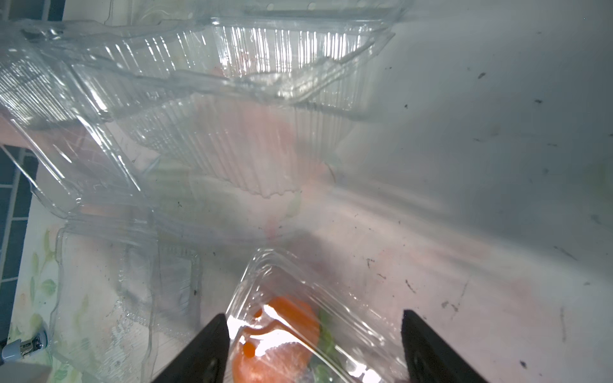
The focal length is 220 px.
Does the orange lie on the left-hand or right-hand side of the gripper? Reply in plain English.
Left!
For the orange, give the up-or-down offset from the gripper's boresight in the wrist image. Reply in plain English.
That's 121 millimeters down, gripper frame.
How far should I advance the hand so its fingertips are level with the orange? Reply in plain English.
48 millimeters along the approach axis.
